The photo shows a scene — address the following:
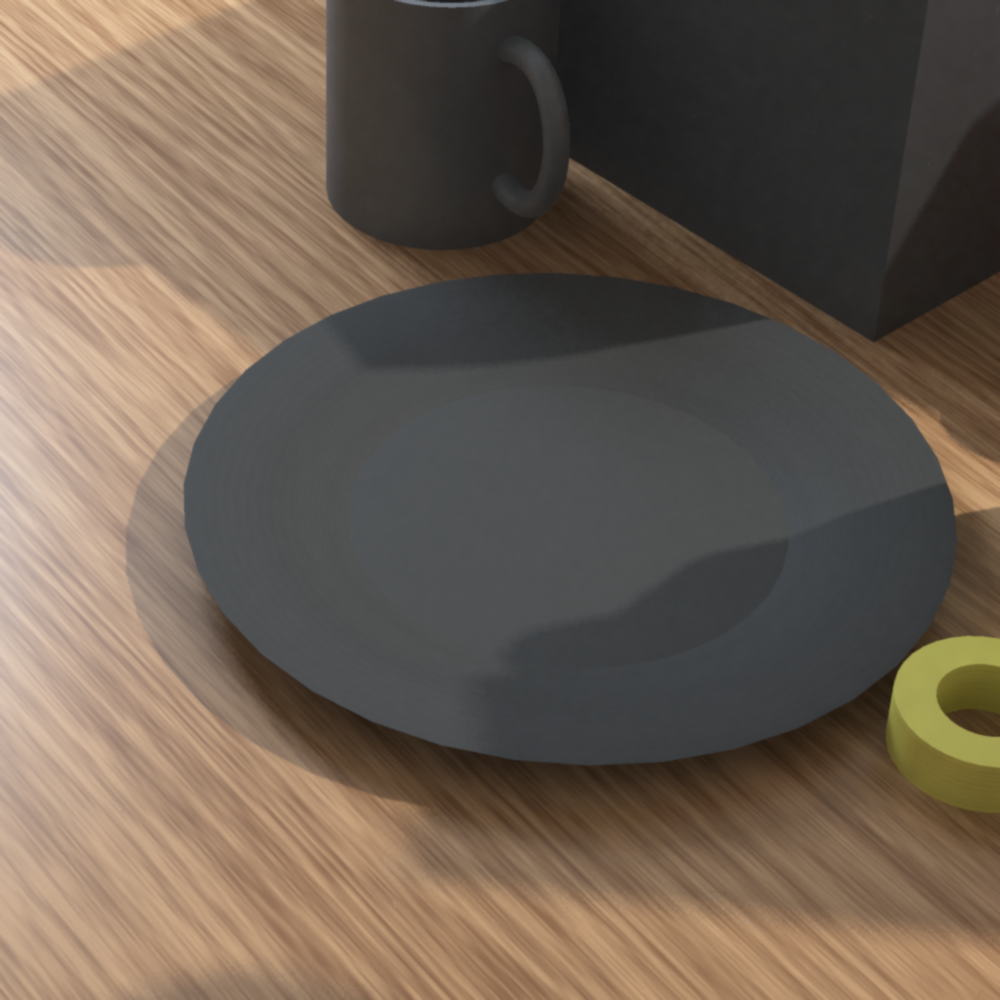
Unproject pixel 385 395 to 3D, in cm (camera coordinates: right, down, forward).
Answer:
(-4.0, -3.6, 92.9)

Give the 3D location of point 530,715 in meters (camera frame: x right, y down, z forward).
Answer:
(0.009, 0.065, 0.802)

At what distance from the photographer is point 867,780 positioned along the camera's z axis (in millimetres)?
804

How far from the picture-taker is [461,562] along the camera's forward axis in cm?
86.8

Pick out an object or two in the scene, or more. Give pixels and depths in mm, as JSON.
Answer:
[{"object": "plate", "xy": [570, 518], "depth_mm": 888}]

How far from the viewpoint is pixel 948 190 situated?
0.96 metres

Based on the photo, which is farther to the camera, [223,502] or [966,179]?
[966,179]

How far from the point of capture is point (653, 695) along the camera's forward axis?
81.4 cm

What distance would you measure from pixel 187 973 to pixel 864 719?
0.23 m

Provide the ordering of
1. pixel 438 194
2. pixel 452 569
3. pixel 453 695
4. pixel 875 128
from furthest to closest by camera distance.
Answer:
1. pixel 438 194
2. pixel 875 128
3. pixel 452 569
4. pixel 453 695

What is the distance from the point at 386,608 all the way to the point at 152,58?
1.193ft

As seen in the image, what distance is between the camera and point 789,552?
87.8 centimetres

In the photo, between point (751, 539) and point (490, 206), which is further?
point (490, 206)

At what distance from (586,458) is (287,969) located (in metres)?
0.24

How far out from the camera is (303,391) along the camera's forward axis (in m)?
0.92

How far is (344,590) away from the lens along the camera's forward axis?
84.9 cm

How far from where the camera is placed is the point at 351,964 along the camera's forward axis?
2.428 feet

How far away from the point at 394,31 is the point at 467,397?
13.7 centimetres
